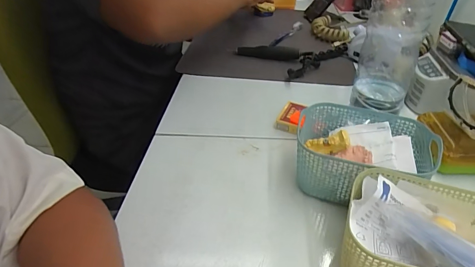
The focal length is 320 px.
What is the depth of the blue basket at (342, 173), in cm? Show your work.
Endpoints: (296, 153), (442, 153)
Physical span ≈ 19.4 cm
Span in the image = 442 − 296 = 146 px
Distance from the camera = focal length × physical span ÷ span in the image = 320 × 19.4 ÷ 146 = 42.5 cm
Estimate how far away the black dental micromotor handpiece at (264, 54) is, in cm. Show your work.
Endpoints: (236, 48), (300, 56)
Physical span ≈ 14.8 cm
Span in the image = √((300 − 236)² + (56 − 48)²) = 64 px
Distance from the camera = focal length × physical span ÷ span in the image = 320 × 14.8 ÷ 64 = 74.0 cm
